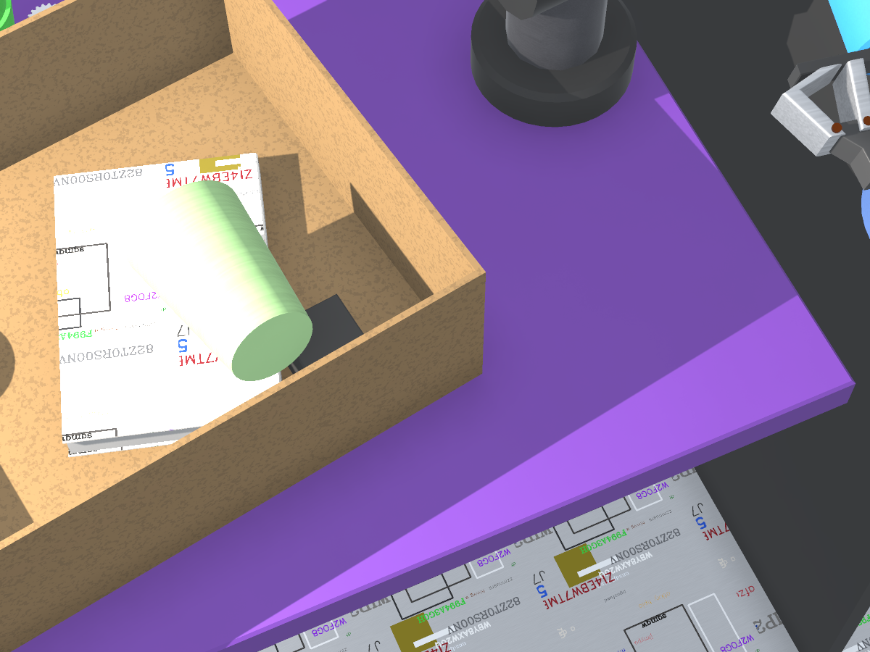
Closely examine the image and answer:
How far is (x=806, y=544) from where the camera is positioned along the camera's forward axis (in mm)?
1546

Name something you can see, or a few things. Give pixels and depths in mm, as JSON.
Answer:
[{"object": "cup", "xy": [220, 278], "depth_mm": 967}]

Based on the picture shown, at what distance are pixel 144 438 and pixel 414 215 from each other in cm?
20.8

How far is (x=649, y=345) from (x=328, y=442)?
8.28 inches

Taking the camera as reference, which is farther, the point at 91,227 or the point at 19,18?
the point at 19,18

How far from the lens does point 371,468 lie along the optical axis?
3.335 feet

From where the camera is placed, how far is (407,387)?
3.275 feet

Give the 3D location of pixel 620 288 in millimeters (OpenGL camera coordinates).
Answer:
(116, 23, -1075)

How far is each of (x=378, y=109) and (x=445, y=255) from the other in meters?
0.203

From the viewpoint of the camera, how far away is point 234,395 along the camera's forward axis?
3.331ft

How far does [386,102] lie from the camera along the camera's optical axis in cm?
114.7

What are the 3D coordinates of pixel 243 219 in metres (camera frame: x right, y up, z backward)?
(-0.112, 0.062, -1.000)

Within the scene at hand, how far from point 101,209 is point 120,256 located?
3.8 centimetres

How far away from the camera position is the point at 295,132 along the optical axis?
1.129m

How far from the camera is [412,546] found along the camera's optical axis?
3.254 feet

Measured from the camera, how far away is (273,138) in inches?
44.49

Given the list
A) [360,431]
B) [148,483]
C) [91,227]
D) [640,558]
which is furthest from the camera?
[640,558]

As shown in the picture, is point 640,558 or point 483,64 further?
point 640,558
